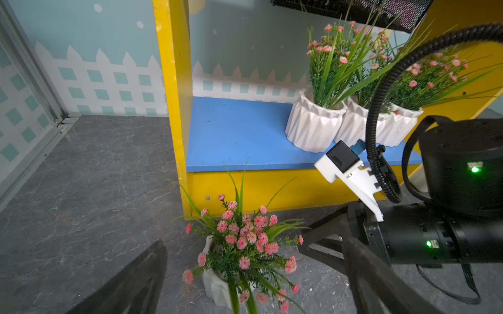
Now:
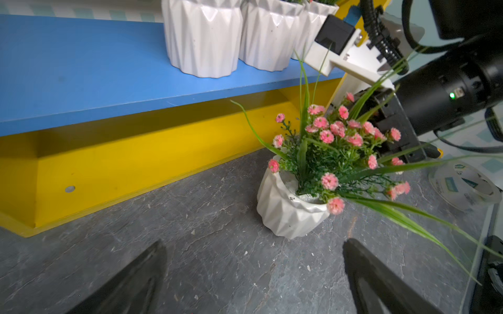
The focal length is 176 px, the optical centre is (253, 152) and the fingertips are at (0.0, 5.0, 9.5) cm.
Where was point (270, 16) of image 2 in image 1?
[363, 120]
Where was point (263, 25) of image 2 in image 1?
[356, 124]
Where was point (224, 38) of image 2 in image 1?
[328, 133]
